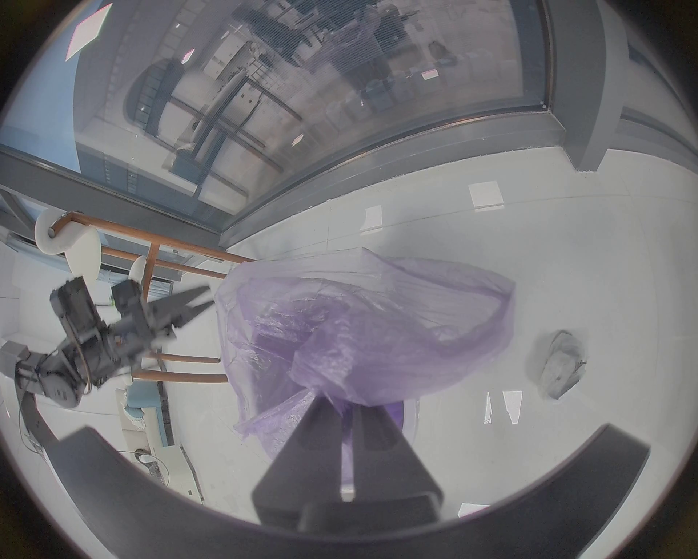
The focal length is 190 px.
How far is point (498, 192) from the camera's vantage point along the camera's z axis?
302 millimetres

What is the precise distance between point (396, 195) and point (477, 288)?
0.290 meters

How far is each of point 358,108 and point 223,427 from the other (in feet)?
4.553

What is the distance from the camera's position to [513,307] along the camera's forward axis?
256mm

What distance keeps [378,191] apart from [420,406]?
50.7cm

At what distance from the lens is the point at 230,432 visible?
65.6 cm

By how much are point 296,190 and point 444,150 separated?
0.456 metres

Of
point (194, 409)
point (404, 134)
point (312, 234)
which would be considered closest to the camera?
point (404, 134)

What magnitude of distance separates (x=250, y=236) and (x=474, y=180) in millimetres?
876

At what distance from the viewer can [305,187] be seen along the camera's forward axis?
0.561 metres

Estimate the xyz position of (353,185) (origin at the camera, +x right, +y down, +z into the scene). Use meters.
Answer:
(0.013, -0.268, 0.494)

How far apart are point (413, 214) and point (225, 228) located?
96.1 cm

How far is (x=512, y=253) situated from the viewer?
10.85 inches

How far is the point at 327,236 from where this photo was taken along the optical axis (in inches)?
20.62

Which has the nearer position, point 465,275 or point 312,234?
point 465,275

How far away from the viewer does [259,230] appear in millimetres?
764

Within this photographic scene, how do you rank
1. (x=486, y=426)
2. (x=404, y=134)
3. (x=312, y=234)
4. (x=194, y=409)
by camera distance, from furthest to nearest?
1. (x=194, y=409)
2. (x=312, y=234)
3. (x=404, y=134)
4. (x=486, y=426)

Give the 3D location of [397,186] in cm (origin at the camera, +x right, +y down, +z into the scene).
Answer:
(12.4, -24.0, 43.7)

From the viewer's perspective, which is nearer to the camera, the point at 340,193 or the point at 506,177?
the point at 506,177

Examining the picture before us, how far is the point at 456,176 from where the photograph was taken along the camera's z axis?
357 millimetres

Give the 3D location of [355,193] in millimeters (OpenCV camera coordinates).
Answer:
(20, -247, 503)

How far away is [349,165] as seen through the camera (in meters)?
0.473

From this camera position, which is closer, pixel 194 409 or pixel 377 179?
pixel 377 179
